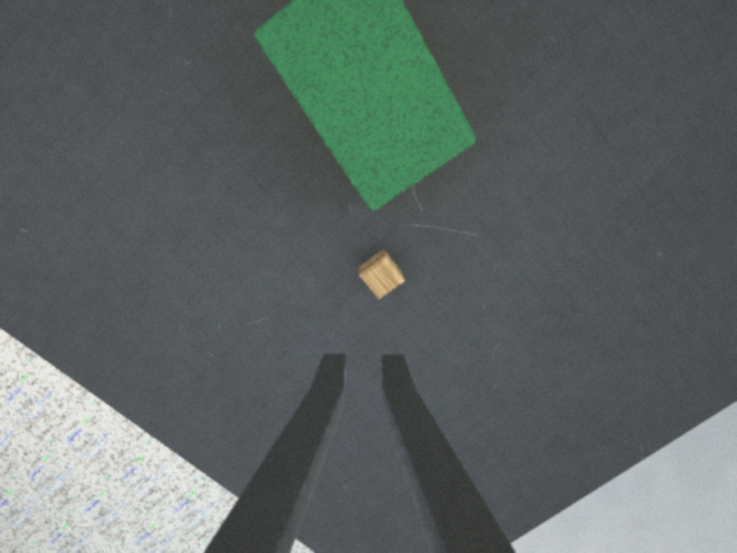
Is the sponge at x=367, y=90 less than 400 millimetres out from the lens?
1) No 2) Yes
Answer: 2
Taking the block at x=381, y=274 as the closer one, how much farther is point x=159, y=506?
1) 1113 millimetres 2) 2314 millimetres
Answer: 1
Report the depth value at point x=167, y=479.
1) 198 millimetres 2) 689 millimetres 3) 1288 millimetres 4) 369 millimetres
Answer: 3
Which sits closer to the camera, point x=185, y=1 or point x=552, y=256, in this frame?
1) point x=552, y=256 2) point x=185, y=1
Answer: 2
